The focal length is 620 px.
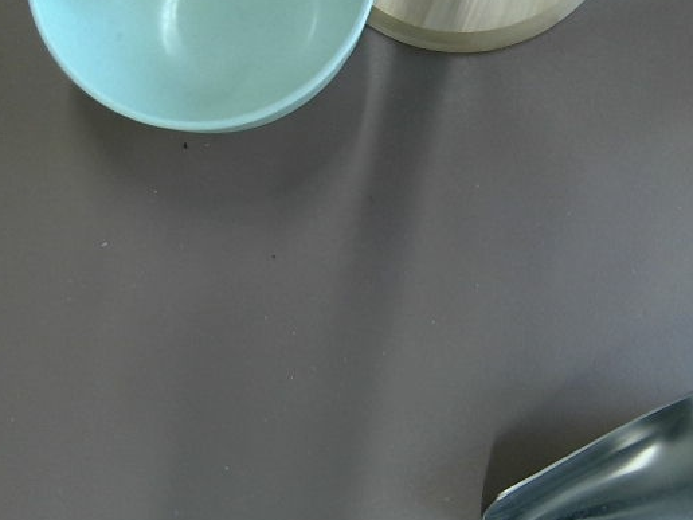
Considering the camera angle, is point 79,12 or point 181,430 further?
point 181,430

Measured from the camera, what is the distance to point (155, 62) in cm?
27.7

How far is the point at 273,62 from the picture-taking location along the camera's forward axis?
28.0 centimetres

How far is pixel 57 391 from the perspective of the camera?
29.0 centimetres

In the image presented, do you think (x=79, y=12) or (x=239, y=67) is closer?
(x=79, y=12)

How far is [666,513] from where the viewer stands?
0.248 m

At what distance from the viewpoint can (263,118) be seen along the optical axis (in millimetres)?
232

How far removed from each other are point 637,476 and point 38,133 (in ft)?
1.002

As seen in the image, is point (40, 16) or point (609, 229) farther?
point (609, 229)

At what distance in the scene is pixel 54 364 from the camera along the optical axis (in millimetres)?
291

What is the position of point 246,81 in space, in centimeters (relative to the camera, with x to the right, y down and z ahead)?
(-4.5, -8.0, 28.1)

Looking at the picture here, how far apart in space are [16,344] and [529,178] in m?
0.247

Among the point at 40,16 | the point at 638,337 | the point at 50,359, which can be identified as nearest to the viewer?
the point at 40,16

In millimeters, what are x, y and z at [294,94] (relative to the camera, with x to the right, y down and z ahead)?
(-19, -60, 228)

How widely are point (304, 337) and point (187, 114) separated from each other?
10.8cm

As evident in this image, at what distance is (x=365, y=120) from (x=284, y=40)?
50mm

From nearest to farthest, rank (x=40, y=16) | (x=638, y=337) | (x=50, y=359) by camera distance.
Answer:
(x=40, y=16)
(x=638, y=337)
(x=50, y=359)

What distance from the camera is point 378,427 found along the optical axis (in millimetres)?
278

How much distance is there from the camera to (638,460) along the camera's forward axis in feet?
0.820

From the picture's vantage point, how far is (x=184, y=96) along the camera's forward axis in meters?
0.275

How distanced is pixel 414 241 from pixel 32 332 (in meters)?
0.180

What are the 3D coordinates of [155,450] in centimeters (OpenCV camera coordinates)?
(-8.7, 8.7, 28.6)

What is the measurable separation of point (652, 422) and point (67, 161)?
281 millimetres
